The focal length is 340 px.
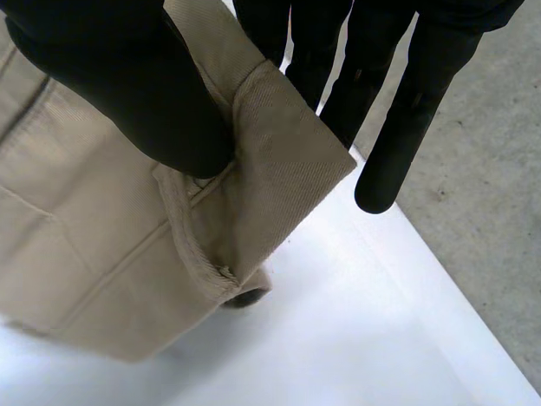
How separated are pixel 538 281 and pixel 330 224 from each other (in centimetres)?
33.8

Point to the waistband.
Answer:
[273, 160]

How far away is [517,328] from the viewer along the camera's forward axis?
545mm

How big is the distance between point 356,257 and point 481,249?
0.25 m

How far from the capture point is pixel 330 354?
36.2 cm

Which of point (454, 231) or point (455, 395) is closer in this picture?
point (455, 395)

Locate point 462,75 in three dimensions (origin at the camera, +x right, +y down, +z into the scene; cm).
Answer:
(30.8, -20.5, 54.3)

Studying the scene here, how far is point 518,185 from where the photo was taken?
0.52 meters

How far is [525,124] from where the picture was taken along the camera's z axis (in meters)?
0.50

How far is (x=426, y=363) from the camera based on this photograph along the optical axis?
1.388ft

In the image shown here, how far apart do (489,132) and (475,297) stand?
0.28 meters

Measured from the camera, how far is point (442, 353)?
0.45 metres

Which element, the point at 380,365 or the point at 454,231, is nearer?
the point at 380,365

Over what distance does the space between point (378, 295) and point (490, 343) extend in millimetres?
250

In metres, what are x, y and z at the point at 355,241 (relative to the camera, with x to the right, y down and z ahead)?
(0.123, 0.055, 0.491)

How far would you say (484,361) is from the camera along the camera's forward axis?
1.639ft

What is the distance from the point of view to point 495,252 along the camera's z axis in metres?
0.55
